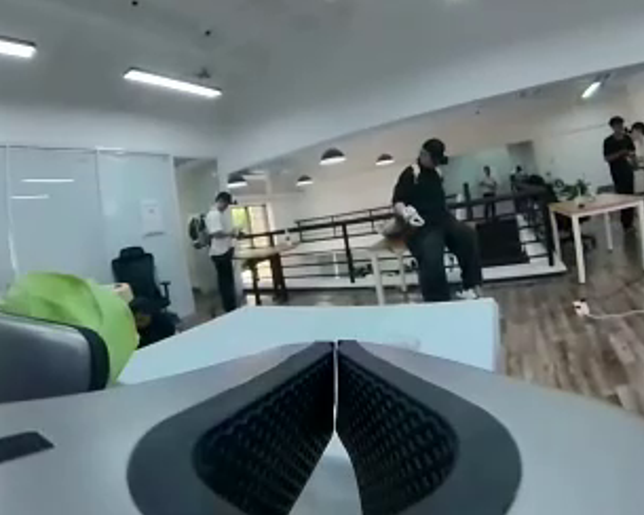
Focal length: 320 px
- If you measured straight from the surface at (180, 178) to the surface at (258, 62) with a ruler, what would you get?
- My estimate is 2.19 metres.
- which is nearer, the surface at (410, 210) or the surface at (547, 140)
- The surface at (410, 210).
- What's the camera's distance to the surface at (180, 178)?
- That's 4.78 metres.
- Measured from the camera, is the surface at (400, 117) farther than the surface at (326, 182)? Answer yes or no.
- No
